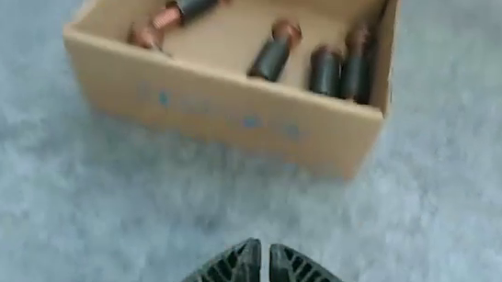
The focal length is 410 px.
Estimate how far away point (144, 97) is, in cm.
20.7
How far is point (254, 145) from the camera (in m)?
0.222
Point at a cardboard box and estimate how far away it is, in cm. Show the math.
Position in the image: (198, 92)
Opposite edges: (65, 26), (389, 71)
Size in the image = √((389 - 65)² + (71 - 26)²) = 327 px
True size ≈ 15.8 cm
Depth = focal length × true size / size in the image = 410 × 15.8 / 327 = 19.8 cm
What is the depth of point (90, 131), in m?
0.217
